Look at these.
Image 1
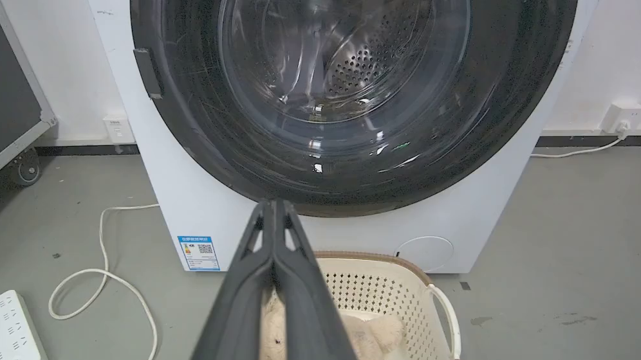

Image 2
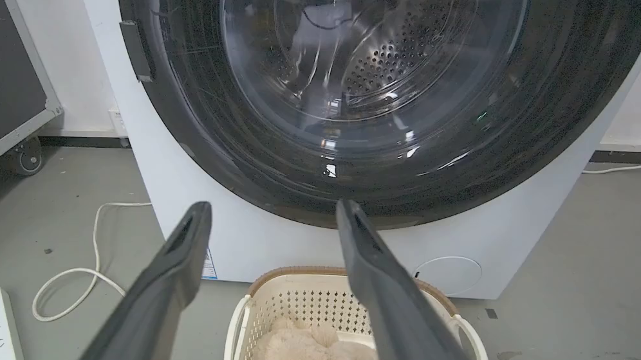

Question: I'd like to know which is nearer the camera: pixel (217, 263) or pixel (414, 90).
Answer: pixel (414, 90)

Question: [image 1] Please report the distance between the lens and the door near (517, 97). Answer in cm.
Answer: 40.4 cm

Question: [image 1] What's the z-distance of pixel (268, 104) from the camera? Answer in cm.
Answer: 47.0 cm

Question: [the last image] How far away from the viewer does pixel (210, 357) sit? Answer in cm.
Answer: 50.8 cm

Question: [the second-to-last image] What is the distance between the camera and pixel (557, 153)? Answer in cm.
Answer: 112.0 cm

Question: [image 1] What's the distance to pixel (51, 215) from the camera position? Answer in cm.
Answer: 84.6 cm

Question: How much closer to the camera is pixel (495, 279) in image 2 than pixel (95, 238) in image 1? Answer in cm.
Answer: 20.4 cm

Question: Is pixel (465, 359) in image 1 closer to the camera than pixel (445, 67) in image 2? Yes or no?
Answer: no

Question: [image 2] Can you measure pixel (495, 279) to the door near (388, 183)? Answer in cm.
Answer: 32.2 cm

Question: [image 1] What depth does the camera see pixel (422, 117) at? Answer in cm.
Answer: 46.0 cm

